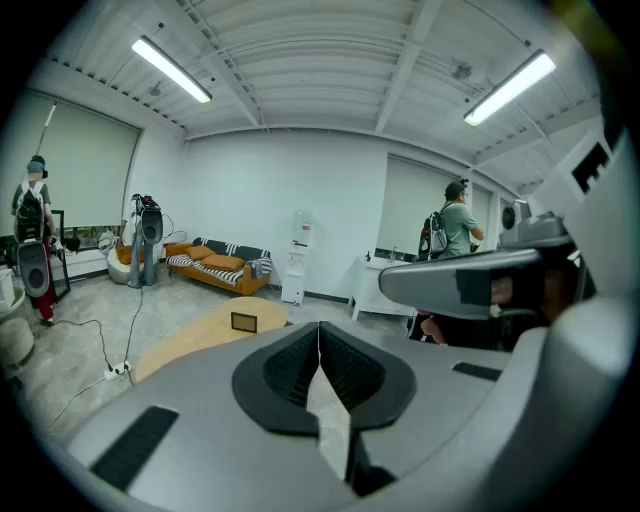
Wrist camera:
Is the orange sofa @ <215, 267> less than 0.7 meters away from where the picture was taken? Return a boolean. False
Tell which is farther away: the table @ <201, 339> or the surface at <433, 162>. Tell me briefly. The surface at <433, 162> is farther.
Is the surface at <294, 217> located more distant from the camera compared to the surface at <444, 253>? Return a boolean. True
Give me the direct distance from the orange sofa @ <215, 267> to the surface at <260, 218>. Report lengths in m. Tell me briefly. Close to 0.97 meters.
